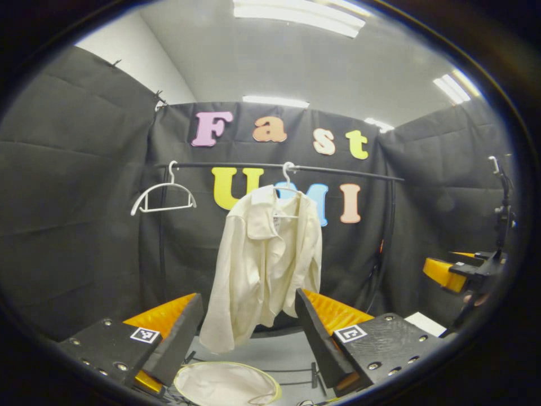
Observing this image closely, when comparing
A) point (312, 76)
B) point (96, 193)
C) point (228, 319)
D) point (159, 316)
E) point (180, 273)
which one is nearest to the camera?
point (159, 316)

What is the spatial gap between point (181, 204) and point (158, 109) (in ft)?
3.202

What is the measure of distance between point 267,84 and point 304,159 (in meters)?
2.054

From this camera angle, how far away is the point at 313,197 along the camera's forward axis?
1134 millimetres

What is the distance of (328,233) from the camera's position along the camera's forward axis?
46.46 inches

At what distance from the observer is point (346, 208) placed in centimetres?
119.0

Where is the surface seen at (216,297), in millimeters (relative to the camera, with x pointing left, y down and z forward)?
(151, 319, 448)

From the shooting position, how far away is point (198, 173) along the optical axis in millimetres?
1120

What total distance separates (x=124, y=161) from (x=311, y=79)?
8.604ft

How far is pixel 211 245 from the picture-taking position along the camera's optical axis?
1117mm

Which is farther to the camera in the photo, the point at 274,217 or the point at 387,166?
the point at 387,166

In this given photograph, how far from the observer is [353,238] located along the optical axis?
1.208m

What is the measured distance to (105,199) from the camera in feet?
2.327

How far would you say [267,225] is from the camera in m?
0.507

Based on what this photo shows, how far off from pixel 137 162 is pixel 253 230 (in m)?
1.058

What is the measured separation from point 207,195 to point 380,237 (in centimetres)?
135.0

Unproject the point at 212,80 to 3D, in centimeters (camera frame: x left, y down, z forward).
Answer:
(83.1, -223.8, 214.3)

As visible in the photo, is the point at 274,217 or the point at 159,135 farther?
the point at 159,135

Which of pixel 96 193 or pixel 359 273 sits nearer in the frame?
pixel 96 193

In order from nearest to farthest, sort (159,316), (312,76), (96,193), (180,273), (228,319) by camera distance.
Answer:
(159,316) < (228,319) < (96,193) < (180,273) < (312,76)

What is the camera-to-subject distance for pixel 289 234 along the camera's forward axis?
2.153ft

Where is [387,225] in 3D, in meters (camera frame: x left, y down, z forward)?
(-0.911, 0.189, 1.169)

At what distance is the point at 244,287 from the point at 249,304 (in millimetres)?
129
